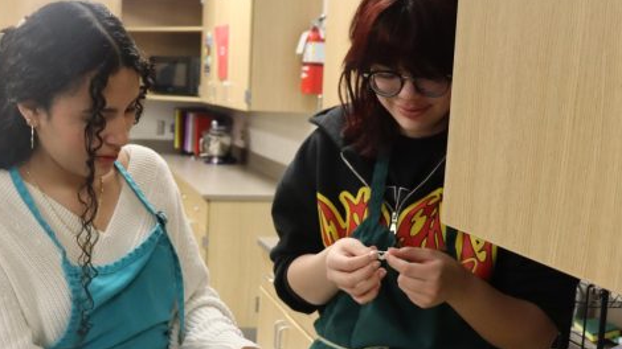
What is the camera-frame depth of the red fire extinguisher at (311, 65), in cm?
414.5
